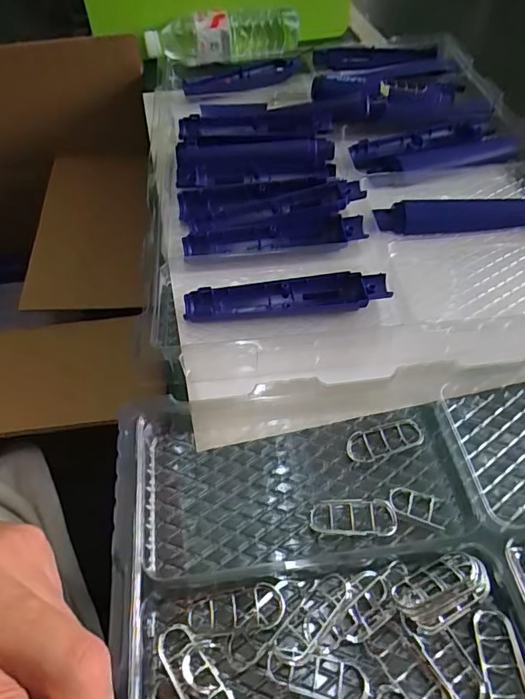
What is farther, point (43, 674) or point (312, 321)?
point (312, 321)

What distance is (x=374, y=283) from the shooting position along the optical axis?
393mm

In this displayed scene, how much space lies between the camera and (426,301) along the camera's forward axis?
0.400 m

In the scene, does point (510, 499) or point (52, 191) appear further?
point (52, 191)

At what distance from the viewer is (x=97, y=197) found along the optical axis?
0.783 meters

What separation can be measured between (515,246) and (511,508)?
0.251m

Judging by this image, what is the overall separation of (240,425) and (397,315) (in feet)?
0.536

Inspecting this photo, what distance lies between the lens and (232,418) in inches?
13.01

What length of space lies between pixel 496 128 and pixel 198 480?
0.527m

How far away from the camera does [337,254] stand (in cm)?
43.4

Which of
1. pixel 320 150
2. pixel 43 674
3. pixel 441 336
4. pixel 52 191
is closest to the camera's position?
pixel 43 674

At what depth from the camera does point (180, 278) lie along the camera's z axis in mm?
439

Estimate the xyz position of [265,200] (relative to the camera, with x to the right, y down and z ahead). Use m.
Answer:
(0.003, -0.146, 0.461)

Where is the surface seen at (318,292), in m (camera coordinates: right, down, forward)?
(0.047, -0.048, 0.400)

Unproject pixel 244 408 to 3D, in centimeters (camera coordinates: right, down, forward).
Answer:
(-1.3, 4.1, 33.1)

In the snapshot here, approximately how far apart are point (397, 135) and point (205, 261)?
0.284 meters

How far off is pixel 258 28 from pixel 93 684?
78.6cm

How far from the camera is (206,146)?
502mm

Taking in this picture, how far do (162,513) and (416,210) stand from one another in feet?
1.175

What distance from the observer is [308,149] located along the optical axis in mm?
506

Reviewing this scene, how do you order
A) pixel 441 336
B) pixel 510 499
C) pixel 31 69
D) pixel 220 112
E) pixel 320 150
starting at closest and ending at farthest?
1. pixel 510 499
2. pixel 441 336
3. pixel 320 150
4. pixel 220 112
5. pixel 31 69

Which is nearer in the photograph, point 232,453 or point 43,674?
point 43,674

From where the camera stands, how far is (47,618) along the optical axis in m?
0.163
